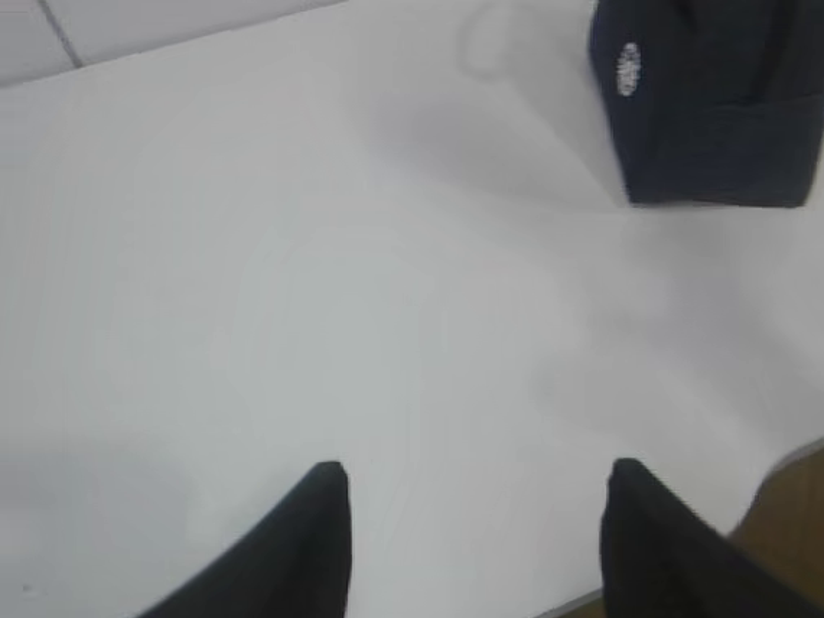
The alignment correction needed for the bag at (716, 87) in the gripper frame is 0.145 m right and 0.054 m up.
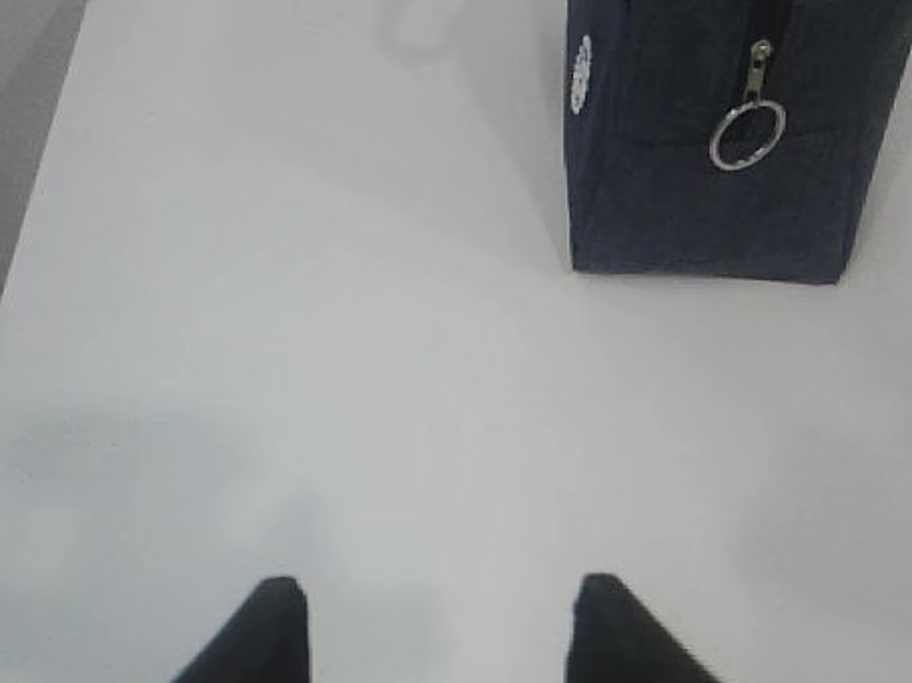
The alignment correction needed for the bag at (734, 63) in the gripper frame is 0.113 m right and 0.056 m up.
